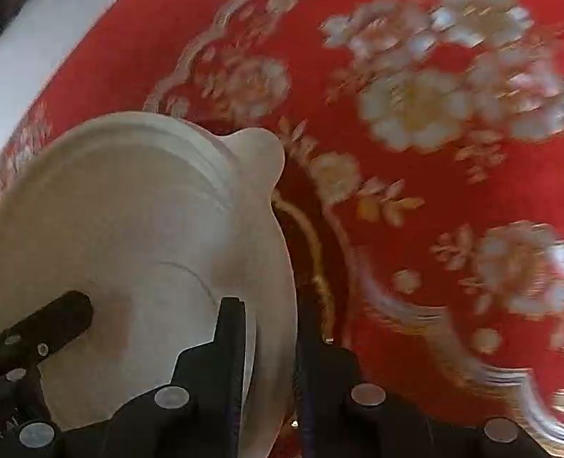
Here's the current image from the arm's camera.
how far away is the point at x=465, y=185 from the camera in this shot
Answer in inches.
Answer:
8.1 inches
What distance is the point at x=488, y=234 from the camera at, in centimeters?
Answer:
19.3 centimeters
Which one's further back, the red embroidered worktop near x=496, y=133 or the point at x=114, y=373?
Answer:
the red embroidered worktop near x=496, y=133
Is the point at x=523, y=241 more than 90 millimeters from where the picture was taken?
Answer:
yes
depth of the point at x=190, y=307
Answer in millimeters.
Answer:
166 millimeters
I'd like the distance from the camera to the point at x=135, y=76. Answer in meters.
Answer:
0.338 meters
